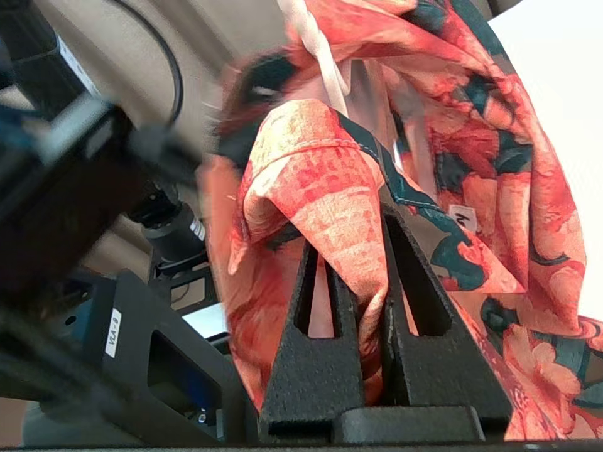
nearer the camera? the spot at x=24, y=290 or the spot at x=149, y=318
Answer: The spot at x=24, y=290 sits closer.
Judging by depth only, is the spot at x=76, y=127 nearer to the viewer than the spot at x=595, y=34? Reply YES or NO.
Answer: YES.
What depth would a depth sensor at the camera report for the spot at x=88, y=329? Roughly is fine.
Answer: 30 cm or so.
